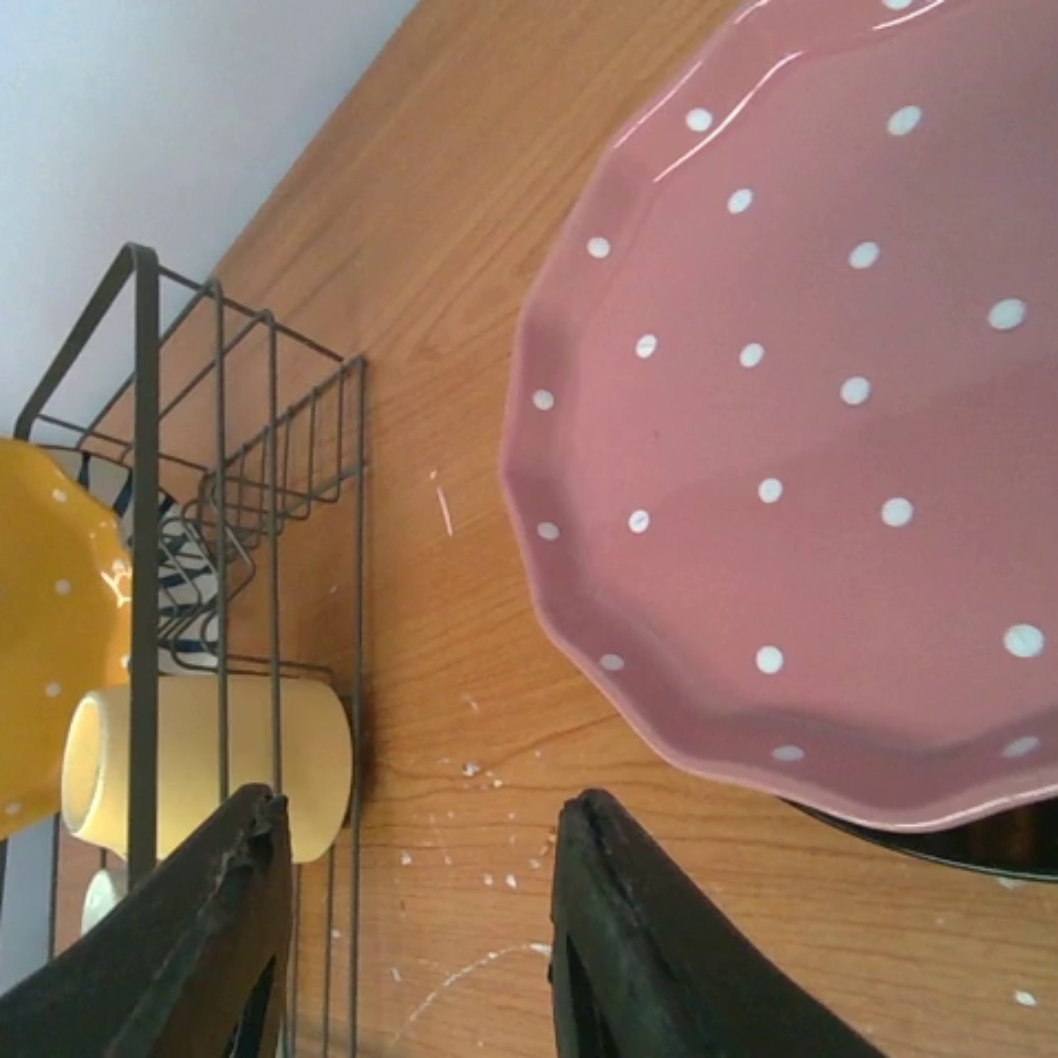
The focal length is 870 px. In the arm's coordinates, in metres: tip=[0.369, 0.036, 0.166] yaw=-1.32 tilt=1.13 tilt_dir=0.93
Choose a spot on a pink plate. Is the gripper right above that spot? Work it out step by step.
Pink plate: pixel (834, 419)
Where the gripper would land: (921, 803)
Error right in the image ≈ -0.010 m
Error up in the image ≈ 0.084 m
Image right, in the arm's axes = (cos(yaw), sin(yaw)) = (cos(-1.32), sin(-1.32)) = (0.248, -0.969)
Image up, in the arm's axes = (-sin(yaw), cos(yaw)) = (0.969, 0.248)
Move = error right × image right + error up × image up = -0.010 × (0.248, -0.969) + 0.084 × (0.969, 0.248) = (0.079, 0.031) m
Target = tip + move = (0.369, 0.036) + (0.079, 0.031) = (0.448, 0.067) m
Length of the move = √(0.079² + 0.031²) = 0.085 m
Lined up (within 0.02 m)? 0.085 ≥ 0.02, so no
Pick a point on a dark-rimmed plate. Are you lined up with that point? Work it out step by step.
Dark-rimmed plate: pixel (1010, 834)
Where the gripper would land: (921, 803)
Error right in the image ≈ 0.007 m
Error up in the image ≈ -0.005 m
Image right, in the arm's axes = (cos(yaw), sin(yaw)) = (cos(-1.32), sin(-1.32)) = (0.248, -0.969)
Image up, in the arm's axes = (-sin(yaw), cos(yaw)) = (0.969, 0.248)
Move = error right × image right + error up × image up = 0.007 × (0.248, -0.969) + (-0.005) × (0.969, 0.248) = (-0.003, -0.008) m
Target = tip + move = (0.369, 0.036) + (-0.003, -0.008) = (0.366, 0.028) m
Length of the move = √((-0.003)² + (-0.008)²) = 0.009 m
Lined up (within 0.02 m)? 0.009 < 0.02, so yes
